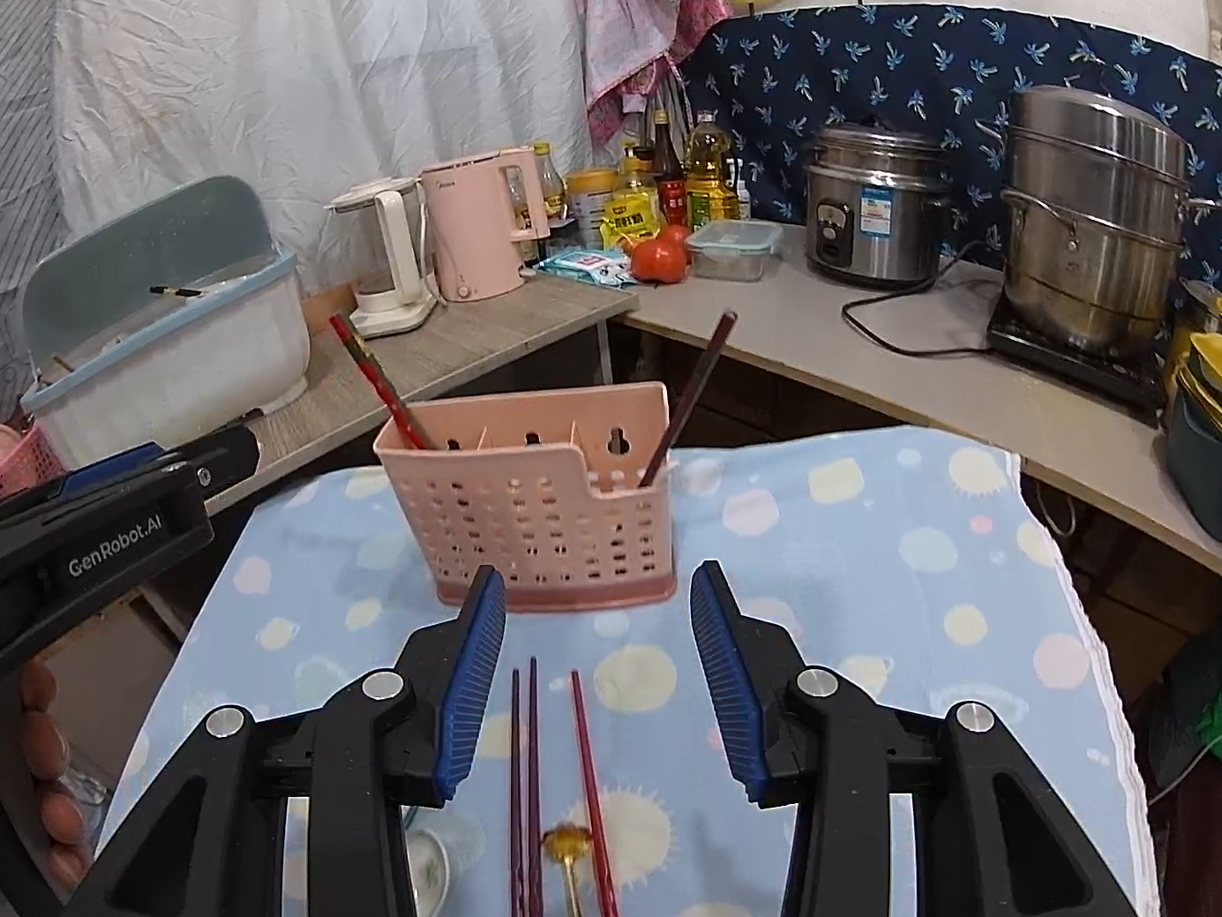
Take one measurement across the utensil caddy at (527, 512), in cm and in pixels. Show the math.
Physical size ≈ 15.9 cm
Edges: (518, 392), (535, 609)
Size in the image = √((535 − 518)² + (609 − 392)²) = 218 px
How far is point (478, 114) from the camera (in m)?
0.906
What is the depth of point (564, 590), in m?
0.384
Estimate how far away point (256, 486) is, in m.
0.504
